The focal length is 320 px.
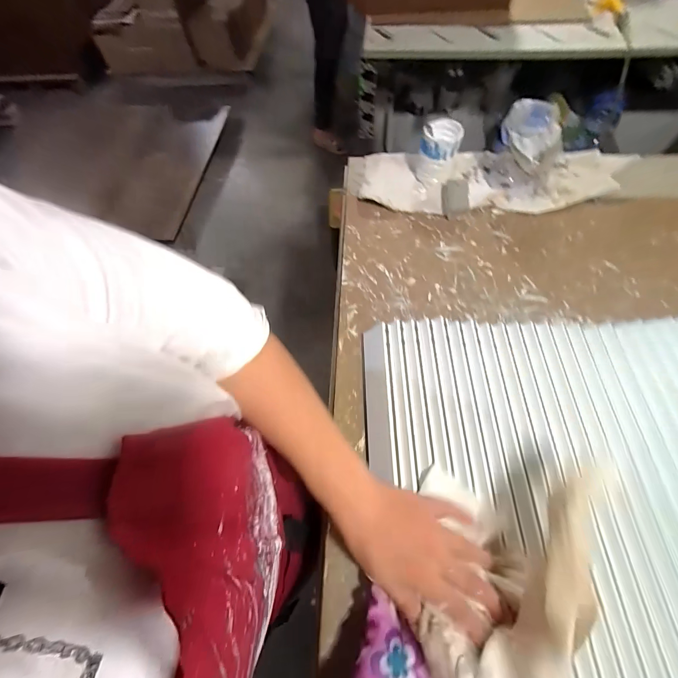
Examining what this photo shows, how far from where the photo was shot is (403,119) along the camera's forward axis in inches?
53.58

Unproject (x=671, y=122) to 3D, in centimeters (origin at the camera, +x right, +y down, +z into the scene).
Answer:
(131.3, -85.5, 127.0)

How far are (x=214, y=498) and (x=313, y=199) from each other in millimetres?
2142

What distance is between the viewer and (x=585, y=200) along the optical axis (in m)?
0.567

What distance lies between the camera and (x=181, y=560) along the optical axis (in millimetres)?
161

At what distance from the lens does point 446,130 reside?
0.576m

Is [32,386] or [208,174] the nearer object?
[32,386]

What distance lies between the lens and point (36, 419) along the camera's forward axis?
127 mm

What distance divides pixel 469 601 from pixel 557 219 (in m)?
0.576

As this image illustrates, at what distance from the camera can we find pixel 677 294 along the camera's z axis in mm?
479

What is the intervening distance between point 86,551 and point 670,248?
2.563 feet

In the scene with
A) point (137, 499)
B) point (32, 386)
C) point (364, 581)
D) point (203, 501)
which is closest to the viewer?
point (32, 386)

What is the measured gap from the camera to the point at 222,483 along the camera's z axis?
0.209 metres

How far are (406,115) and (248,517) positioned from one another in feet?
5.185

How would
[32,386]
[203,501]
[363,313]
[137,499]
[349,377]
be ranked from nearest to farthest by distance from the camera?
[32,386], [137,499], [203,501], [349,377], [363,313]

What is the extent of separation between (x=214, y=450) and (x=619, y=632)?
1.337ft

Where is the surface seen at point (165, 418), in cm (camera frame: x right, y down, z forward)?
(-9.4, 4.3, 17.4)

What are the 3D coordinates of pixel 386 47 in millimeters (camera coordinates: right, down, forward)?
(139, -849, 938)

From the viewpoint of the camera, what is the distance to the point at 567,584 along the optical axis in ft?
0.779

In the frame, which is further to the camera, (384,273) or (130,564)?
(384,273)

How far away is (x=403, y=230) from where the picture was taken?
56.6 centimetres

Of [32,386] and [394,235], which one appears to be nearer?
[32,386]

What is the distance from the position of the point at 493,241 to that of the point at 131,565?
0.597 meters
